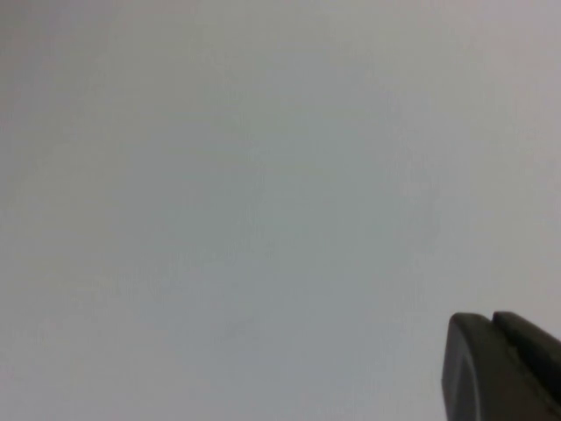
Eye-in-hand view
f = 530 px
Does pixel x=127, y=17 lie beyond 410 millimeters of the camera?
Yes.
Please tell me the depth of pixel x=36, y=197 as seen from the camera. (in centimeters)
About 64.4 centimeters.
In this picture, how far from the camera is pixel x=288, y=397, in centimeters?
About 59.2 centimeters.
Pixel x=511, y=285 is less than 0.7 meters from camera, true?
Yes.
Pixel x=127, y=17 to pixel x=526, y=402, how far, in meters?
About 0.609 meters.
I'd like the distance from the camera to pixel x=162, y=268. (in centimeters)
About 61.7 centimeters.
